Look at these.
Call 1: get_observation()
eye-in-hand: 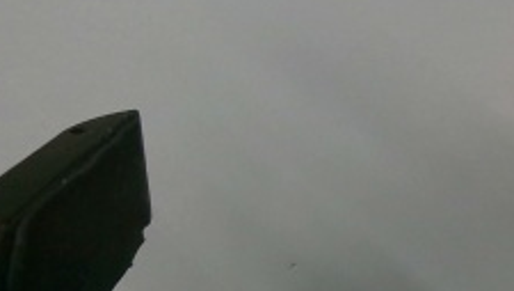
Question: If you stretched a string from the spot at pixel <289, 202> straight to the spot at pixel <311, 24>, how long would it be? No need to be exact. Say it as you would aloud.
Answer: Three inches

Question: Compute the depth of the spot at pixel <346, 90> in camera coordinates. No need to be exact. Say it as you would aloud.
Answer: Seven inches

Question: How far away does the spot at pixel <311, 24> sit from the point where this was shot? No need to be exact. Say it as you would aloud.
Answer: Seven inches

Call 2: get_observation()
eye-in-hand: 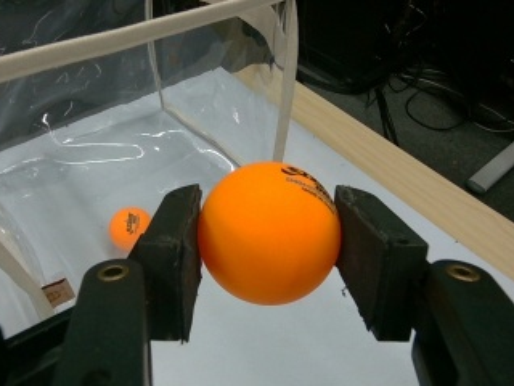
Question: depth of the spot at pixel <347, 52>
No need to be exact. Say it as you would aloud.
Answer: Sixty-one inches

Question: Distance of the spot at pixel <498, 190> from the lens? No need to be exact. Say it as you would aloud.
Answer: Fifty-two inches

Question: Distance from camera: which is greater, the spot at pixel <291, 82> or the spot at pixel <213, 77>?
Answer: The spot at pixel <213, 77>

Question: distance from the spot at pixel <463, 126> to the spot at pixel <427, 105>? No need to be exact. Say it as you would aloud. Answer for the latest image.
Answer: Seven inches

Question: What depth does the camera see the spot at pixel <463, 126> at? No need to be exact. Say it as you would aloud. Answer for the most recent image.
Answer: Sixty-one inches

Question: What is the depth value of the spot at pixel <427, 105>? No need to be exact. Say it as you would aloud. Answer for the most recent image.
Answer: Sixty-four inches

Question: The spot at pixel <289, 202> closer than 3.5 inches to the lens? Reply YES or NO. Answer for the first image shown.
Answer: NO

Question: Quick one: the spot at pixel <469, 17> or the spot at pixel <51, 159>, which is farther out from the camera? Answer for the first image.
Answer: The spot at pixel <469, 17>

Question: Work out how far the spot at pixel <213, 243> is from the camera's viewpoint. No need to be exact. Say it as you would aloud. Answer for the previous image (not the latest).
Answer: Six inches

